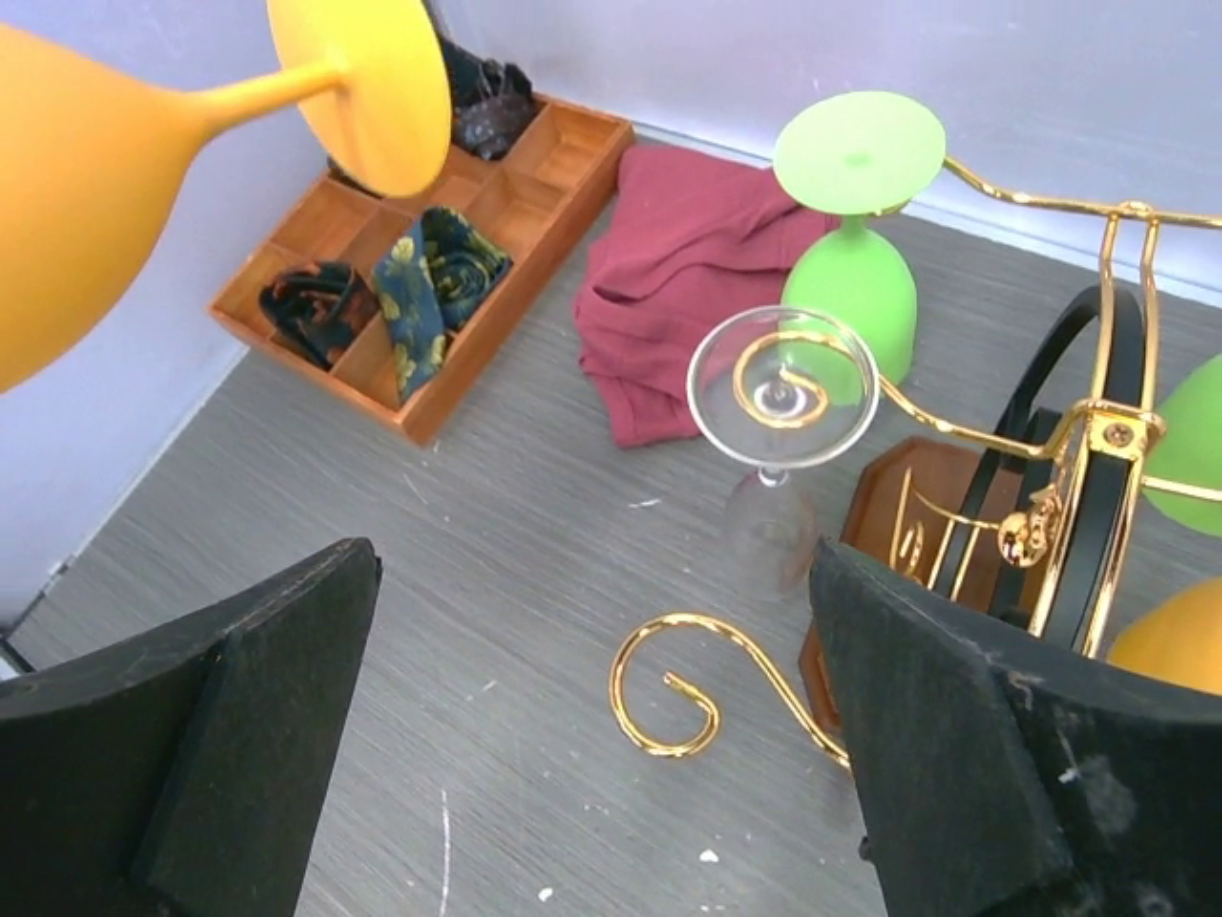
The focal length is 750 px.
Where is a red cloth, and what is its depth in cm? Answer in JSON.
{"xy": [707, 237], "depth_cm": 61.9}
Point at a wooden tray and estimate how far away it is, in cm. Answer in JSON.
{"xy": [537, 199], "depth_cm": 69.1}
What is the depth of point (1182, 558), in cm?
47.3
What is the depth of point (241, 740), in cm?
9.5
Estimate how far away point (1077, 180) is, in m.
0.55
